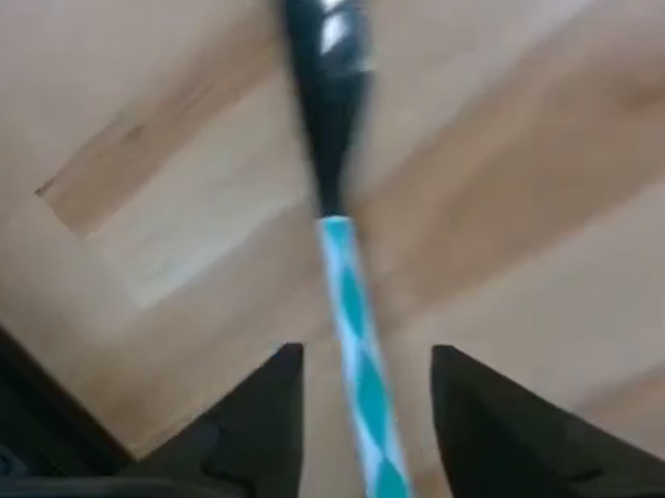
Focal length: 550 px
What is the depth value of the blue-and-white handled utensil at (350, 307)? Approximately 14.0 cm.
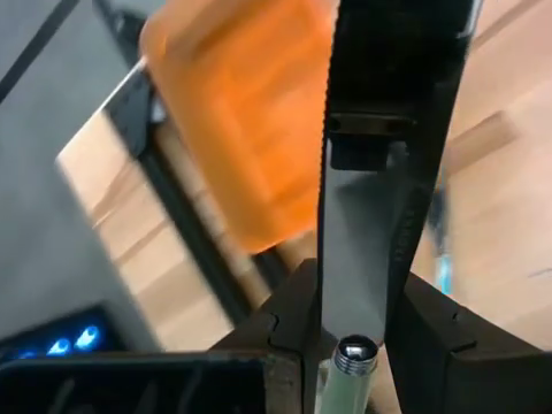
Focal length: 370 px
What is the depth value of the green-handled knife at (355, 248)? Approximately 7.7 cm.
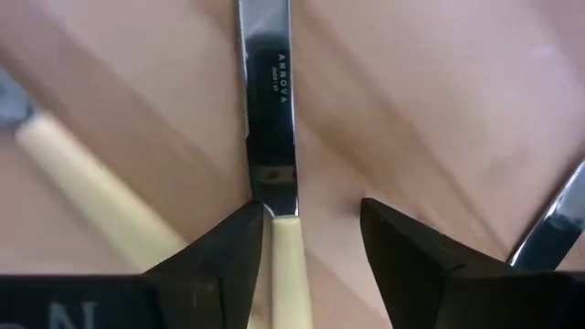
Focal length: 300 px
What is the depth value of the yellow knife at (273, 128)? Approximately 9.4 cm.
